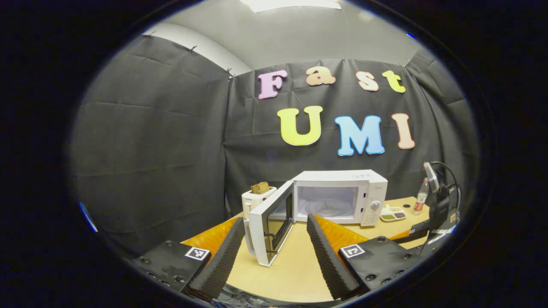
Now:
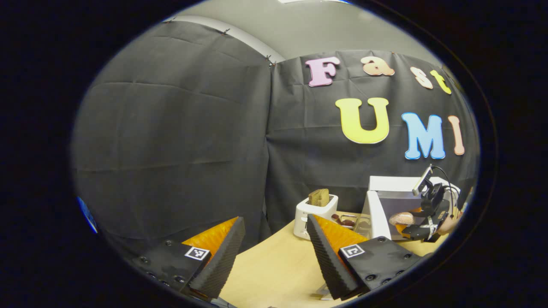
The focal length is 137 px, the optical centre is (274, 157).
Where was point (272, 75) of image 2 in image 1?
[229, 89]
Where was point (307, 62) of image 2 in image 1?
[259, 76]
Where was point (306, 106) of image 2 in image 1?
[254, 116]
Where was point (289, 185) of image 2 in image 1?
[242, 181]
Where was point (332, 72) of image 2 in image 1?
[278, 85]
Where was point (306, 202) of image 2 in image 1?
[250, 192]
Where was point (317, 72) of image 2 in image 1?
[266, 86]
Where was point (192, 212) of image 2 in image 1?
[169, 206]
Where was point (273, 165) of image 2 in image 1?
[229, 166]
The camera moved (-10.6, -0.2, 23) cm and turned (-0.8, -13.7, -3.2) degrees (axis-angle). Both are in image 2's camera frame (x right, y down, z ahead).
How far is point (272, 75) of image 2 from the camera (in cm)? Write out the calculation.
Same point in image 1: (229, 89)
Lens distortion: too large to triangulate
Depth by eye ~ 105.2 cm
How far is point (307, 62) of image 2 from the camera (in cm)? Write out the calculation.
Same point in image 1: (259, 76)
Lens distortion: too large to triangulate
Depth by eye ~ 90.7 cm
